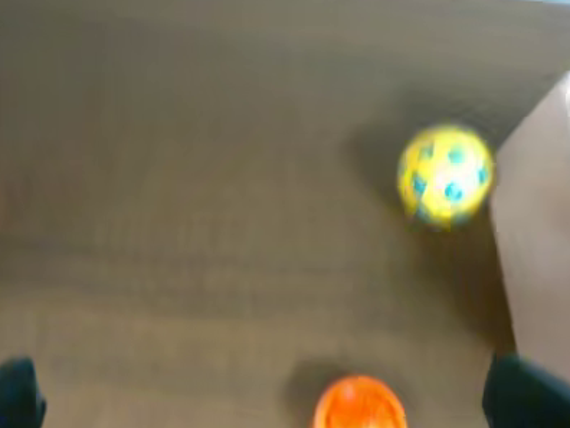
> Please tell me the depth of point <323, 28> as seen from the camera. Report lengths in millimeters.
Roughly 468 millimeters.
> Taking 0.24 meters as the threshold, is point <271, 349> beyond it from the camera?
Yes.
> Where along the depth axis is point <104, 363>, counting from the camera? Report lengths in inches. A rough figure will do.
Roughly 11 inches.
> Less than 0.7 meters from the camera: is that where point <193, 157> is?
Yes.
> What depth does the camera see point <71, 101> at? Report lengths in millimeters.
Roughly 378 millimeters.
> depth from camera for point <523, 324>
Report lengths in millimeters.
Roughly 323 millimeters.
